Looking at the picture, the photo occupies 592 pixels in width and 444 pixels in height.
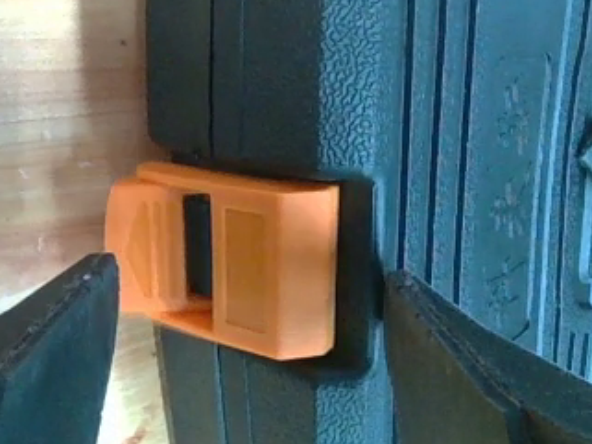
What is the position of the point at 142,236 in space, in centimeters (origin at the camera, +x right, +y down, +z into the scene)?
(-3.3, 0.3, 15.5)

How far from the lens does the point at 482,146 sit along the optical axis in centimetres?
17.0

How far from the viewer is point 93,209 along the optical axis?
0.567ft

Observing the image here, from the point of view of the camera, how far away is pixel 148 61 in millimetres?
164

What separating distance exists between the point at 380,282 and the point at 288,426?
39 mm

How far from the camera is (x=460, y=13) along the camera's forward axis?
0.495 feet

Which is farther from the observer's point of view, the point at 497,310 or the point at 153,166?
the point at 497,310

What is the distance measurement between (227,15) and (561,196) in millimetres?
117

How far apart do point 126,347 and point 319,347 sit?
0.062 meters

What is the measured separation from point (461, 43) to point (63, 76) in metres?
0.088

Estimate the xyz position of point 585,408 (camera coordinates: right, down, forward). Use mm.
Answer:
(32, 20, 81)

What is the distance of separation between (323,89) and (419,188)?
0.113ft

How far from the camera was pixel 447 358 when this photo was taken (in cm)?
9.8

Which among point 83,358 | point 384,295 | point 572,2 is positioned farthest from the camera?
point 572,2

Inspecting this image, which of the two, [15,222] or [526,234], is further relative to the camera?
[526,234]

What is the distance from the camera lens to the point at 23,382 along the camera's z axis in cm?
8.8

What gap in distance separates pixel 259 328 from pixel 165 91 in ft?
0.188

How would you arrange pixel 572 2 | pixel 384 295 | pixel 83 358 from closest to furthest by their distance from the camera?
1. pixel 83 358
2. pixel 384 295
3. pixel 572 2

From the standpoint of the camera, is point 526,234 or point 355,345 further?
point 526,234

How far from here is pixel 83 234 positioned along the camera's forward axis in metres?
0.172

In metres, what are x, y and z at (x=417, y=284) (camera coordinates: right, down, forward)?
(0.022, 0.011, 0.133)

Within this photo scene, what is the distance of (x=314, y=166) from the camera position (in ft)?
0.455

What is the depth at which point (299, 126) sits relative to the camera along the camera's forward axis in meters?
0.138
